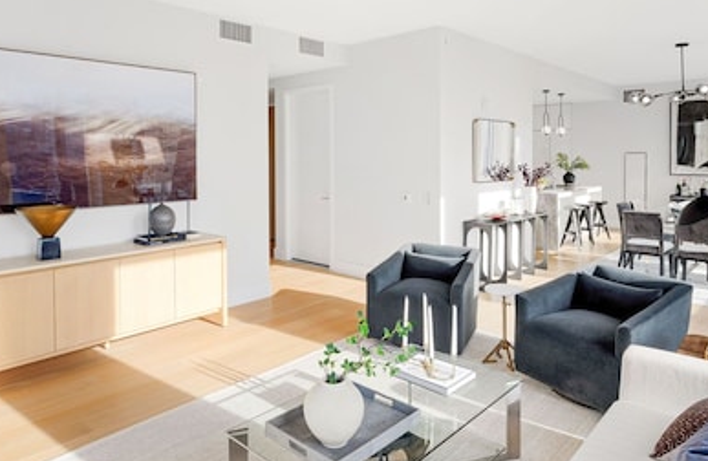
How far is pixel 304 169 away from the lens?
23.0 ft

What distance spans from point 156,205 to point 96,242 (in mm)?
554

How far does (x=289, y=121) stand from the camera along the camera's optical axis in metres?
7.03

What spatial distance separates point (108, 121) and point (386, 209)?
3.10 meters

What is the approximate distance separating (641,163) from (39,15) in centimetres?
1009

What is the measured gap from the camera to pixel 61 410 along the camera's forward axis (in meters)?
3.23

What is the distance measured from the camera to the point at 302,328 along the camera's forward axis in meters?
4.59

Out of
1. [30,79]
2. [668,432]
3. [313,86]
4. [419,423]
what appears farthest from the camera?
[313,86]

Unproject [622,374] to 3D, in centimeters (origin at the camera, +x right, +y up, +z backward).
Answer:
(125, -65, -251)

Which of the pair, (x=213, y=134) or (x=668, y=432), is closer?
(x=668, y=432)

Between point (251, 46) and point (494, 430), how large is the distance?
161 inches

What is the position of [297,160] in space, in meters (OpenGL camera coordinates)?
(-0.78, 0.99, -7.08)

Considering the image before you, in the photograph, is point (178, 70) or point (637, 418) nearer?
point (637, 418)

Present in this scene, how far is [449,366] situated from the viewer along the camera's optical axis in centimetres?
276

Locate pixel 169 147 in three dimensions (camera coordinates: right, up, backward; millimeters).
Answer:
(-1641, 752, -4567)

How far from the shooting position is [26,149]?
374 cm

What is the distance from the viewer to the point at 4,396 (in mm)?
3412

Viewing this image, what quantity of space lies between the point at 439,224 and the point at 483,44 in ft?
7.58

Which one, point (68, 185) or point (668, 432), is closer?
point (668, 432)

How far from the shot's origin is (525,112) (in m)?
7.14

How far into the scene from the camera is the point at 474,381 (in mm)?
2723

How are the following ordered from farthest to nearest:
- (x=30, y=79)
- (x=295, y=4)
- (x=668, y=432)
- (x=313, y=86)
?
(x=313, y=86) > (x=295, y=4) > (x=30, y=79) > (x=668, y=432)

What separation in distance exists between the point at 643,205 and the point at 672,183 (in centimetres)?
66
